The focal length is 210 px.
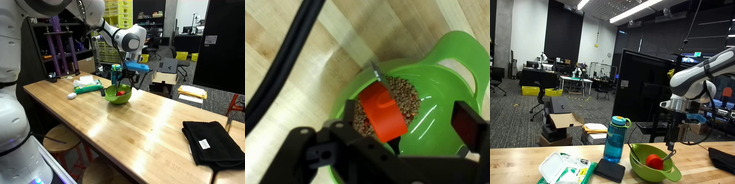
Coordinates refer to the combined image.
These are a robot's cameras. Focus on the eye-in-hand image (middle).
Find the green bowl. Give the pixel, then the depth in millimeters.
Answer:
(434, 127), 306 millimeters

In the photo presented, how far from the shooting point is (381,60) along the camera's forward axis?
0.283m

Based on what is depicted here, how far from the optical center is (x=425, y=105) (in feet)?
1.018

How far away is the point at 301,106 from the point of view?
0.919 ft

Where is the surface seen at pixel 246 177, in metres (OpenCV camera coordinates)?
(-0.173, 0.122, 0.299)

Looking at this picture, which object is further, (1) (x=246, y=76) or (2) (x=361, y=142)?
(1) (x=246, y=76)

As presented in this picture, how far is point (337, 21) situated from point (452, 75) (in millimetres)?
149

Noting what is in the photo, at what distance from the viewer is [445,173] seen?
0.087 m

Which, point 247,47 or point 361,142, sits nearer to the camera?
point 361,142

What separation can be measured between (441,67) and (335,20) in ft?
0.444

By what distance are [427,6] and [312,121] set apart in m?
0.221

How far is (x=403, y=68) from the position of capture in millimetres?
196

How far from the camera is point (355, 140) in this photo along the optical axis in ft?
0.321

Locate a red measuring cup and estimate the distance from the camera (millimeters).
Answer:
[383, 113], 220 millimeters

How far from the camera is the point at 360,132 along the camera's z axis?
0.995 ft

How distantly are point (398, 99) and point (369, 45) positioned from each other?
0.281 ft

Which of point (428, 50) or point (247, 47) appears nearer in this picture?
point (247, 47)

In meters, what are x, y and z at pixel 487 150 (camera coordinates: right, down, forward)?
(0.054, 0.026, 0.092)

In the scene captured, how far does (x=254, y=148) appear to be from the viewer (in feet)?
0.937
